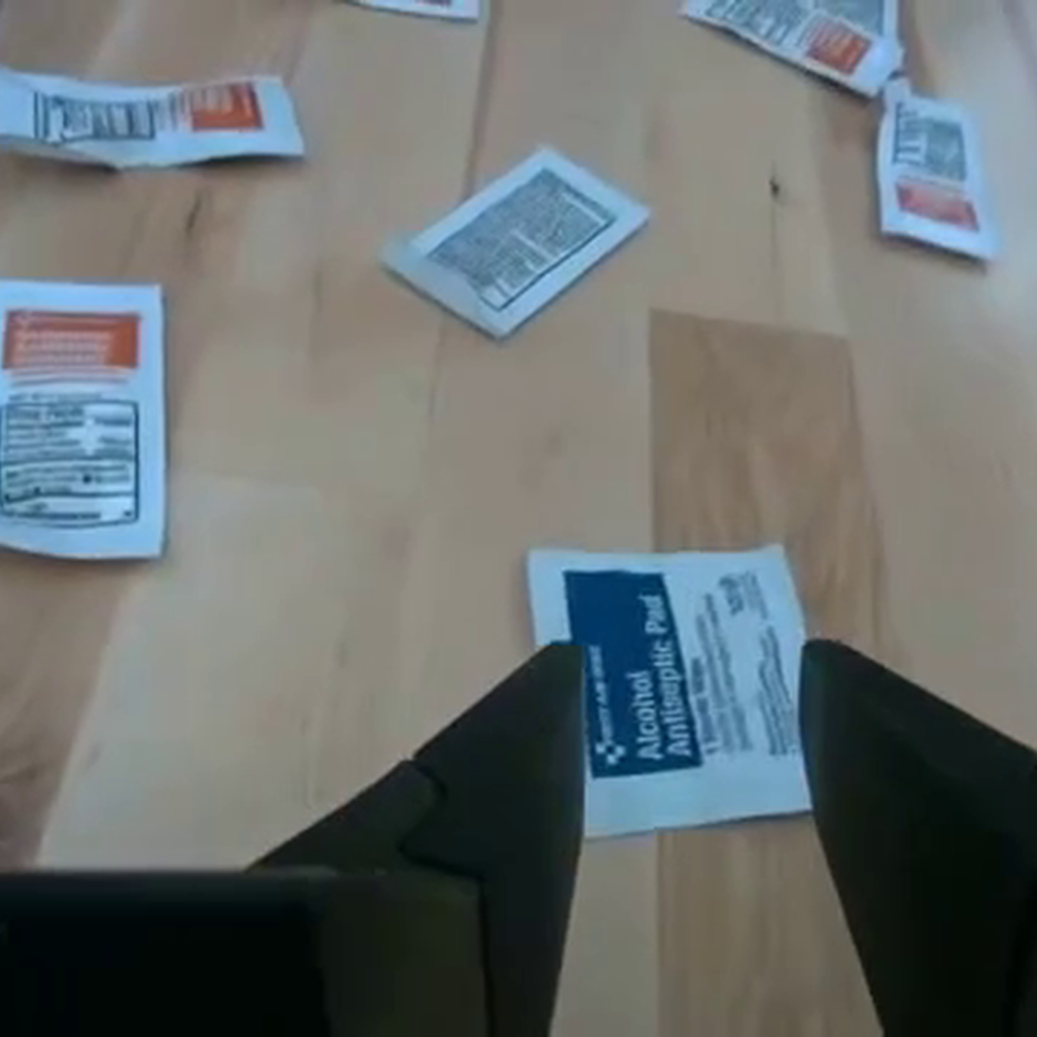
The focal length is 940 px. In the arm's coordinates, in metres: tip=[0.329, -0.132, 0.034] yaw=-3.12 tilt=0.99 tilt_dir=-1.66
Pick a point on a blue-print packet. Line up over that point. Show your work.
Blue-print packet: pixel (681, 689)
Spot straight below the gripper: (634, 814)
Gap right in the picture ≈ 0.008 m
Gap up in the picture ≈ 0.022 m
Picture right, in the arm's axes = (cos(yaw), sin(yaw)) = (cos(-3.12), sin(-3.12)) = (-1.000, -0.022)
Picture up, in the arm's axes = (-sin(yaw), cos(yaw)) = (0.022, -1.000)
Move = gap right × picture right + gap up × picture up = 0.008 × (-1.000, -0.022) + 0.022 × (0.022, -1.000) = (-0.008, -0.022) m
Target = tip + move = (0.329, -0.132) + (-0.008, -0.022) = (0.321, -0.154) m
Distance to move = √((-0.008)² + (-0.022)²) = 0.023 m
Lined up already (within 0.02 m)? 0.023 ≥ 0.02, so no
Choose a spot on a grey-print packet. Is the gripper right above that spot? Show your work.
Grey-print packet: pixel (519, 237)
Spot straight below the gripper: (634, 814)
Gap right in the picture ≈ -0.025 m
Gap up in the picture ≈ 0.126 m
Picture right, in the arm's axes = (cos(yaw), sin(yaw)) = (cos(-3.12), sin(-3.12)) = (-1.000, -0.022)
Picture up, in the arm's axes = (-sin(yaw), cos(yaw)) = (0.022, -1.000)
Move = gap right × picture right + gap up × picture up = -0.025 × (-1.000, -0.022) + 0.126 × (0.022, -1.000) = (0.028, -0.125) m
Target = tip + move = (0.329, -0.132) + (0.028, -0.125) = (0.357, -0.257) m
Distance to move = √(0.028² + (-0.125)²) = 0.128 m
Lined up (within 0.02 m)? 0.128 ≥ 0.02, so no
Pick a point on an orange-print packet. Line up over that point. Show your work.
Orange-print packet: pixel (61, 416)
Spot straight below the gripper: (634, 814)
Gap right in the picture ≈ -0.102 m
Gap up in the picture ≈ 0.062 m
Picture right, in the arm's axes = (cos(yaw), sin(yaw)) = (cos(-3.12), sin(-3.12)) = (-1.000, -0.022)
Picture up, in the arm's axes = (-sin(yaw), cos(yaw)) = (0.022, -1.000)
Move = gap right × picture right + gap up × picture up = -0.102 × (-1.000, -0.022) + 0.062 × (0.022, -1.000) = (0.103, -0.060) m
Target = tip + move = (0.329, -0.132) + (0.103, -0.060) = (0.432, -0.192) m
Distance to move = √(0.103² + (-0.060)²) = 0.119 m
Lined up already (within 0.02 m)? 0.119 ≥ 0.02, so no
